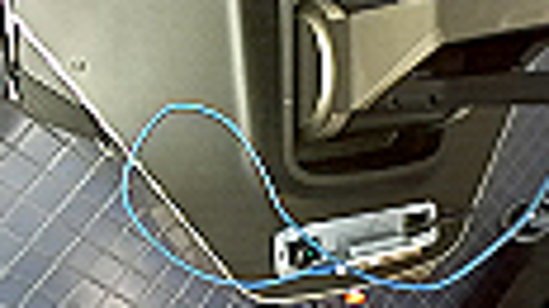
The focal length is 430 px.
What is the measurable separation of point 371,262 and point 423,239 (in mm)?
84

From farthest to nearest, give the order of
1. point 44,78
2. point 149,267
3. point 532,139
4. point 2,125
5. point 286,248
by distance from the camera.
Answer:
point 532,139, point 149,267, point 2,125, point 286,248, point 44,78

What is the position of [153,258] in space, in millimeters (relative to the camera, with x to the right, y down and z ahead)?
(-208, 180, 712)

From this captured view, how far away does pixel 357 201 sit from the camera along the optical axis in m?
0.473

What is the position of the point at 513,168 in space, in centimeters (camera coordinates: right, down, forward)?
(55.8, 3.5, 101.0)

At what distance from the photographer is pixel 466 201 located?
54.7 centimetres

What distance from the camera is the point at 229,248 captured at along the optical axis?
1.339 ft

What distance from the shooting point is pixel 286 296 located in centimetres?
43.7

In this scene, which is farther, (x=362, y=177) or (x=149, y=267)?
(x=149, y=267)

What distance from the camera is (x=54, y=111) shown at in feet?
1.377

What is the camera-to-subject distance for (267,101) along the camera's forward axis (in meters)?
0.404

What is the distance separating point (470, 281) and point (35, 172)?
3.286ft

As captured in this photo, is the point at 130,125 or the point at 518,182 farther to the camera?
the point at 518,182

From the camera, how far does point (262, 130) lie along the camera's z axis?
0.411 m

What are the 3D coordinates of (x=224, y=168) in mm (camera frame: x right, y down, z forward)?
(-48, 14, 408)

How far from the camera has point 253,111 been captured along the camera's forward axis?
41.4cm

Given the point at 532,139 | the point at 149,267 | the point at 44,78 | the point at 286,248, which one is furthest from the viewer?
the point at 532,139

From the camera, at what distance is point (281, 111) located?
1.294 ft

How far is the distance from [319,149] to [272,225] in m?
0.108

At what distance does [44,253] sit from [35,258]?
1.5 cm

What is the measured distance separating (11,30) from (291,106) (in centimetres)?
23.5

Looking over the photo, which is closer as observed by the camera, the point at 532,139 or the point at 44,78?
the point at 44,78

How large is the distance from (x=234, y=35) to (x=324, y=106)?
0.378ft
